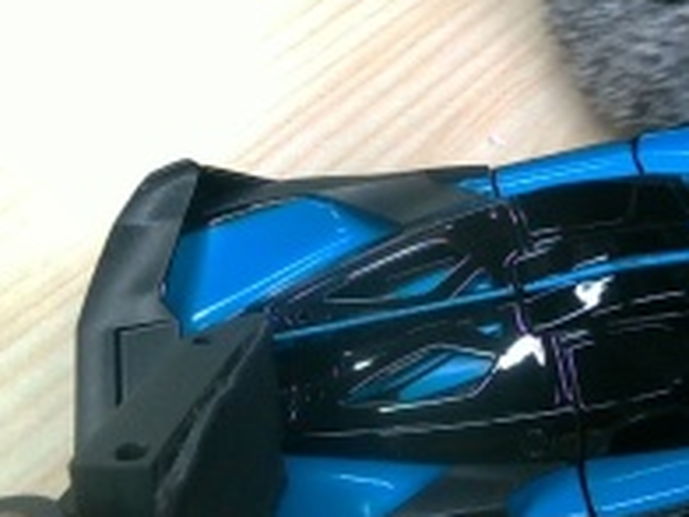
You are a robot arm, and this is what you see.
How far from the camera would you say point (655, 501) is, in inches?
3.7 in.
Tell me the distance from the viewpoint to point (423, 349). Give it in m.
0.107 m.
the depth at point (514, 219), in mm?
117 mm.
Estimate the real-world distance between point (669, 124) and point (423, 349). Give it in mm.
83 mm.
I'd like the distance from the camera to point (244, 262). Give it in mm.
104 mm.
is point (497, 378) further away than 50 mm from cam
Yep.
